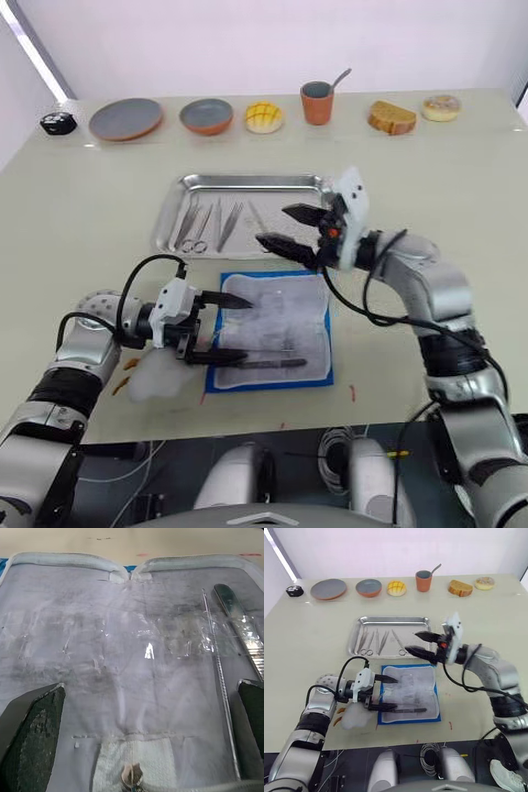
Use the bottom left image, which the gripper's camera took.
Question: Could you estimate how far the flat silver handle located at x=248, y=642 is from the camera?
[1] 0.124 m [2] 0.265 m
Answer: 1

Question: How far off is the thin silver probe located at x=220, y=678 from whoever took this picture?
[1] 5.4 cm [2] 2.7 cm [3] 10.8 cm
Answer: 3

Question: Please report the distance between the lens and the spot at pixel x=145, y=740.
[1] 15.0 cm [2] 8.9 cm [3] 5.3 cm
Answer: 2

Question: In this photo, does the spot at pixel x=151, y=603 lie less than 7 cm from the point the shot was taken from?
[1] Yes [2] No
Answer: 2

